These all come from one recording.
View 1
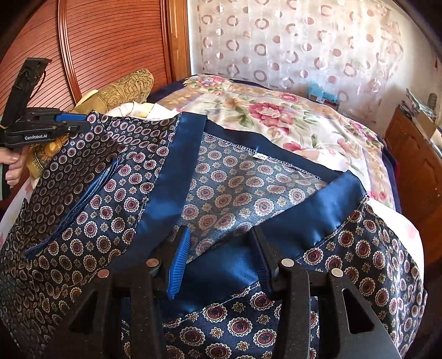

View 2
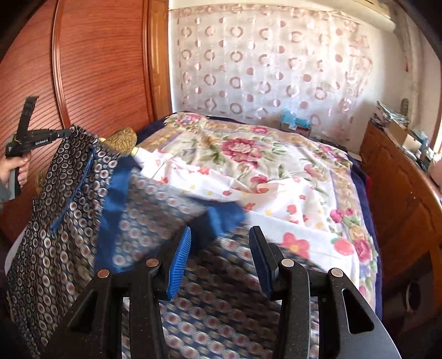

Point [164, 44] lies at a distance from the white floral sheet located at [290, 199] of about 211 centimeters.
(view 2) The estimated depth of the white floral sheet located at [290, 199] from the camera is 53 centimeters.
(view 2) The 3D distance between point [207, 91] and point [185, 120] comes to 86 centimeters.
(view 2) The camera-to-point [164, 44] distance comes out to 141 centimeters.
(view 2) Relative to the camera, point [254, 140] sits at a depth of 100 centimeters.
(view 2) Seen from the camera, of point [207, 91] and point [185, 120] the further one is point [207, 91].
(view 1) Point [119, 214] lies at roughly 13 centimeters from the camera.
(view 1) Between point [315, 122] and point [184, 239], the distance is 85 centimeters.
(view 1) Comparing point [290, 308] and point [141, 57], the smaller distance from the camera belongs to point [290, 308].
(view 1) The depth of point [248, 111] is 72 centimeters.
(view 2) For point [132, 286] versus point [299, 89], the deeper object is point [299, 89].
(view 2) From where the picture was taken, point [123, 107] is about 91 centimeters away.
